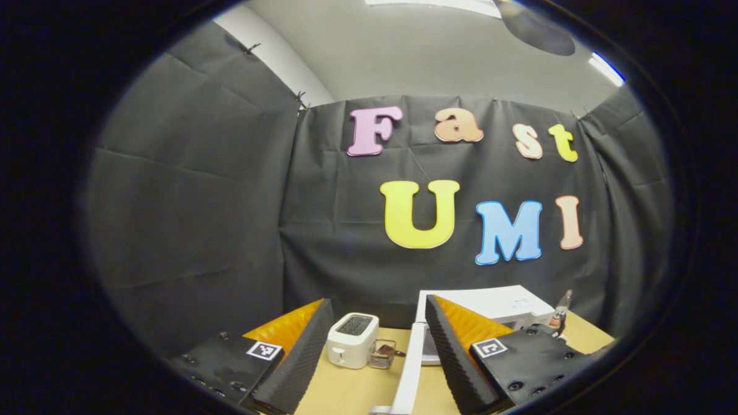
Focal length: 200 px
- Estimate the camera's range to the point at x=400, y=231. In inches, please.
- 32.3 inches
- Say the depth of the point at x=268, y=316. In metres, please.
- 0.712 metres
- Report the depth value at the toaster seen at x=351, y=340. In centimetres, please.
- 45.5 centimetres
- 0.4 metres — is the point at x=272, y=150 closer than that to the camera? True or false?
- false
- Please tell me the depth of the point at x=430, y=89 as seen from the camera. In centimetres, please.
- 204.6 centimetres
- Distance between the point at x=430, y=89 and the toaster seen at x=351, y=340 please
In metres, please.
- 2.841 metres
